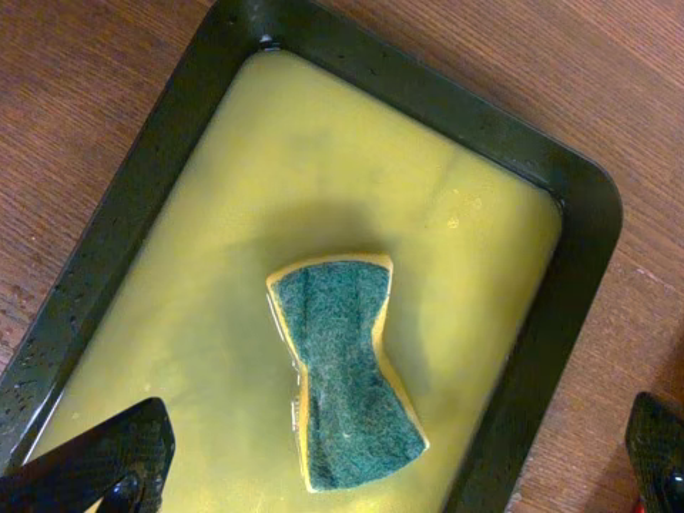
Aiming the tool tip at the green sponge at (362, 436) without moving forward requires two centimetres to the left and seven centimetres down.
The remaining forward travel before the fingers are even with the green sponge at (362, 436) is six centimetres.
